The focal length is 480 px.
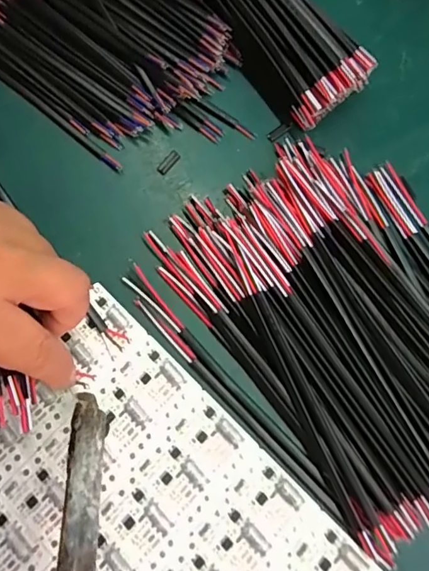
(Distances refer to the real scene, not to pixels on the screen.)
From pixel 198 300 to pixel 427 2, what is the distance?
26.0 centimetres

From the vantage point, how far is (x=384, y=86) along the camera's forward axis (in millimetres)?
304

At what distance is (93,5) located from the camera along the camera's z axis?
27.3 cm

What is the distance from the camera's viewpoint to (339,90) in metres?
0.265

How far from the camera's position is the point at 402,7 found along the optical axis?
1.028 ft

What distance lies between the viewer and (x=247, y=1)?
0.873 ft

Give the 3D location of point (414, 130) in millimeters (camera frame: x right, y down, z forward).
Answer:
(126, -100, 301)

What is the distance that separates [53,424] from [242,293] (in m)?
0.117

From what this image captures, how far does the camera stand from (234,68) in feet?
0.945

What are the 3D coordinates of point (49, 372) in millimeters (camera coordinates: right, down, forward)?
(-74, 37, 219)

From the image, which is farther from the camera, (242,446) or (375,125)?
(375,125)

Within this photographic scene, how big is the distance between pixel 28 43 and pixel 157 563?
290 mm

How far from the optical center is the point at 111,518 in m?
0.250

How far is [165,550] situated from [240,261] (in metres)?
0.142

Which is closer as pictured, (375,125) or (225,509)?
(225,509)

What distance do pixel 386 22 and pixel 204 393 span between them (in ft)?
0.880

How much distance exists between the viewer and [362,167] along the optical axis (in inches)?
11.39

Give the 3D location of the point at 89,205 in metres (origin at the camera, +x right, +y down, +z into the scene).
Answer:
(-0.073, -0.048, 0.272)

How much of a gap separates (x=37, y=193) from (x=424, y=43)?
27.1 centimetres

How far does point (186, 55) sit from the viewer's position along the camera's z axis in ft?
0.910
